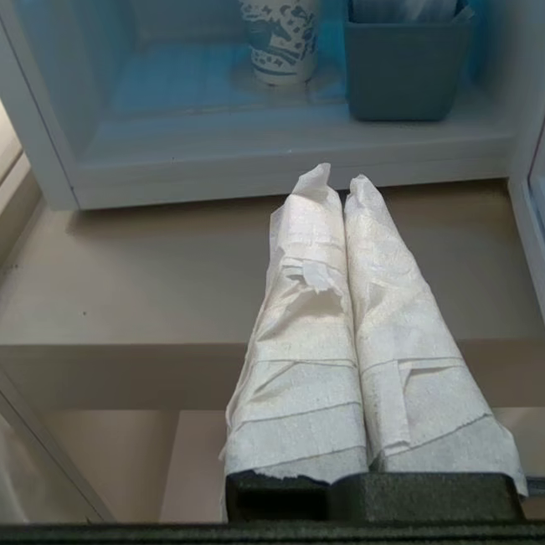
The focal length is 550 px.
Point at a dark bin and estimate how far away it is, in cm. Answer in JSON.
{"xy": [404, 54], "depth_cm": 36.2}
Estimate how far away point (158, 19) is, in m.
0.525
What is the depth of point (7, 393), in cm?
40.0
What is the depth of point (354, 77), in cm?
38.0
